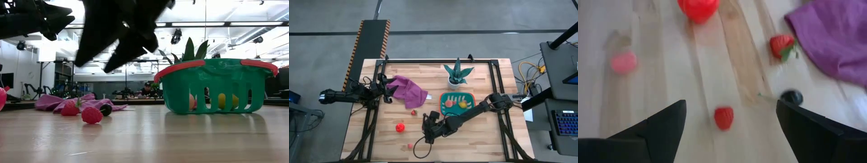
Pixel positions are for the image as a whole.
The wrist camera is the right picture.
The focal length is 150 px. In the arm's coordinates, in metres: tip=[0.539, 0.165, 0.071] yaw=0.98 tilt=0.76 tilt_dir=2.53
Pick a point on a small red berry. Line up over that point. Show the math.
Small red berry: pixel (724, 118)
Spot straight below the gripper: (729, 118)
Offset right in the picture ≈ -0.007 m
Offset up in the picture ≈ -0.001 m
Picture right, in the arm's axes = (cos(yaw), sin(yaw)) = (cos(0.98), sin(0.98)) = (0.557, 0.830)
Picture up, in the arm's axes = (-sin(yaw), cos(yaw)) = (-0.830, 0.557)
Move = offset right × picture right + offset up × picture up = -0.007 × (0.557, 0.830) + (-0.001) × (-0.830, 0.557) = (-0.003, -0.006) m
Goal = tip + move = (0.539, 0.165) + (-0.003, -0.006) = (0.536, 0.159) m
Length of the move = √((-0.003)² + (-0.006)²) = 0.007 m
Lined up already (within 0.02 m)? 0.007 < 0.02, so yes
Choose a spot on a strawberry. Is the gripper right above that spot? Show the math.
Strawberry: pixel (781, 45)
Spot straight below the gripper: (729, 118)
Offset right in the picture ≈ 0.071 m
Offset up in the picture ≈ 0.095 m
Picture right, in the arm's axes = (cos(yaw), sin(yaw)) = (cos(0.98), sin(0.98)) = (0.557, 0.830)
Picture up, in the arm's axes = (-sin(yaw), cos(yaw)) = (-0.830, 0.557)
Move = offset right × picture right + offset up × picture up = 0.071 × (0.557, 0.830) + 0.095 × (-0.830, 0.557) = (-0.039, 0.112) m
Goal = tip + move = (0.539, 0.165) + (-0.039, 0.112) = (0.500, 0.277) m
Length of the move = √((-0.039)² + 0.112²) = 0.119 m
Lined up (within 0.02 m)? 0.119 ≥ 0.02, so no
